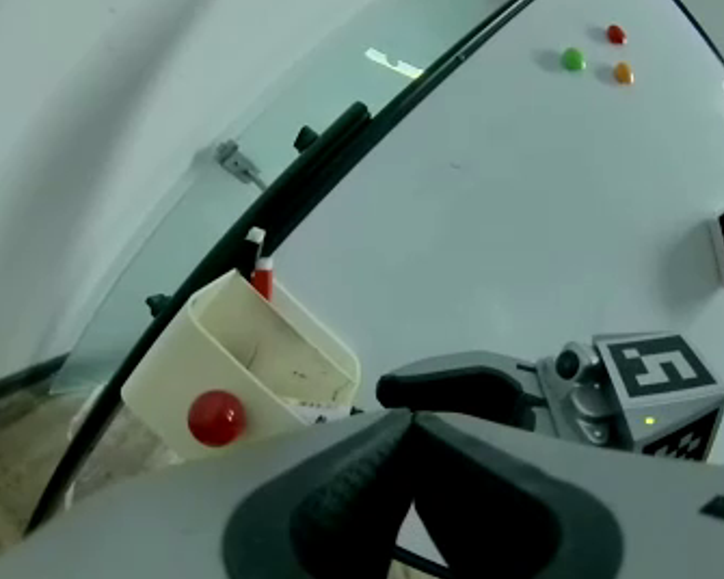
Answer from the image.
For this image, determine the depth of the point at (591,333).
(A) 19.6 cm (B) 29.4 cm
B
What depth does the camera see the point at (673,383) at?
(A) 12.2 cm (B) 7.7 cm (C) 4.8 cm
A
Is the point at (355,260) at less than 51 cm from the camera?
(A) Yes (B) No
A
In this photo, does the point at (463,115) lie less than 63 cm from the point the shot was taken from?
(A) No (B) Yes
B
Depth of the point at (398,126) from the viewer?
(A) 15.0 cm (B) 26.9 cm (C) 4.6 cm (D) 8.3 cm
B
